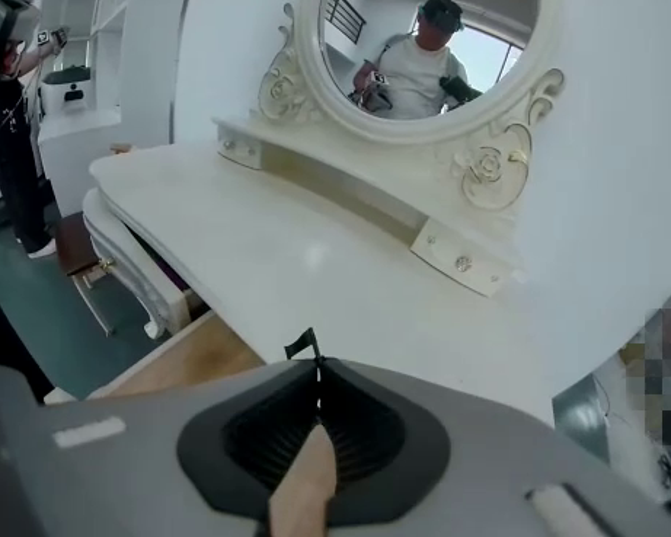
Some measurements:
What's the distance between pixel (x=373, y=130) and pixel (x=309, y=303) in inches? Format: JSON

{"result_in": 15.2}

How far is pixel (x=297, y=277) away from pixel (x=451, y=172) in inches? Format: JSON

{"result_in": 14.3}

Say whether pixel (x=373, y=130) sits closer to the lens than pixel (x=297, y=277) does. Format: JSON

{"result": false}

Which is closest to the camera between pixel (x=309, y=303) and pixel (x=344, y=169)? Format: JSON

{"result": "pixel (x=309, y=303)"}

